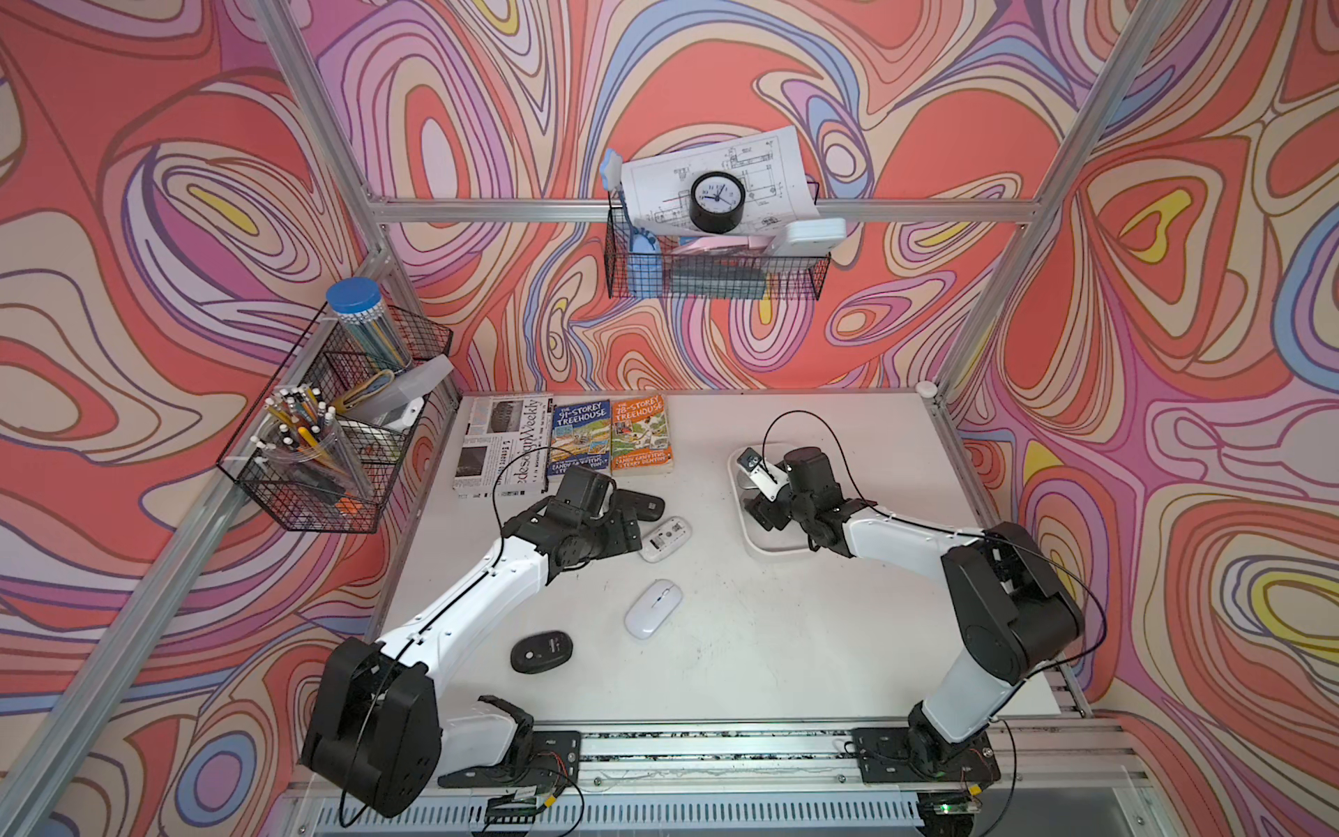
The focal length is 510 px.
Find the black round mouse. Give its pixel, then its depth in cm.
(540, 652), 82.2 cm
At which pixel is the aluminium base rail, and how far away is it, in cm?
(636, 778), 73.7 cm
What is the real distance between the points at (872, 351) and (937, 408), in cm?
22.6
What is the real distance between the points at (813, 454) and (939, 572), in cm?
25.8
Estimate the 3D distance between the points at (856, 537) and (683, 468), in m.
0.477
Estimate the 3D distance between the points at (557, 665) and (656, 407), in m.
0.564
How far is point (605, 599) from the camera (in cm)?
91.6
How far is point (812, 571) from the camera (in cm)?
93.5
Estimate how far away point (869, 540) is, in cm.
64.4
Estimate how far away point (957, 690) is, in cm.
59.2
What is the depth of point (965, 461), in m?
1.159
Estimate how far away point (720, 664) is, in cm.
84.2
